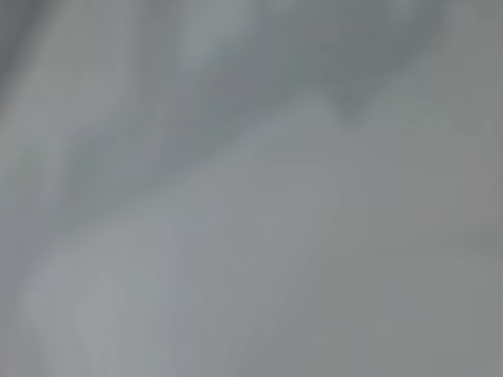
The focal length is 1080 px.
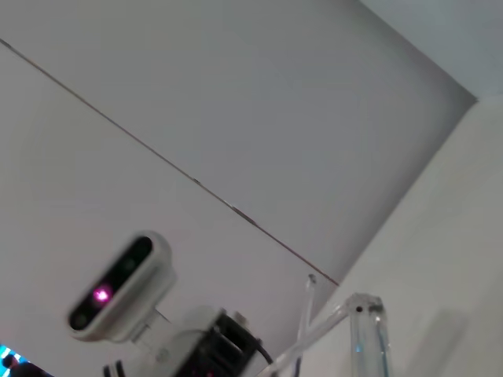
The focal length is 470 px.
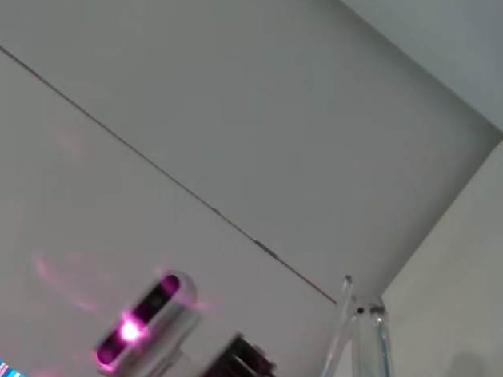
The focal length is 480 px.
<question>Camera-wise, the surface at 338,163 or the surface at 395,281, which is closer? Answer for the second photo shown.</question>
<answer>The surface at 395,281 is closer to the camera.</answer>
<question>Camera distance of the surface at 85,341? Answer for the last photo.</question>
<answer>It's roughly 0.742 meters from the lens.</answer>
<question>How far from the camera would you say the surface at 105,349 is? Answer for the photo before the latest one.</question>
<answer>Depth: 0.742 meters.</answer>
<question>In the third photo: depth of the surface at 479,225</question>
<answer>Somewhere near 0.641 meters.</answer>
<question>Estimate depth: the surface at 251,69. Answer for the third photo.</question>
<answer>The surface at 251,69 sits about 0.729 meters away.</answer>
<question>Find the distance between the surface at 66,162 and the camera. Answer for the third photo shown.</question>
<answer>It's about 0.728 meters away.</answer>
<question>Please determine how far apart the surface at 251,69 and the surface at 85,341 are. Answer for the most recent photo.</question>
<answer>Best guess: 0.482 meters.</answer>
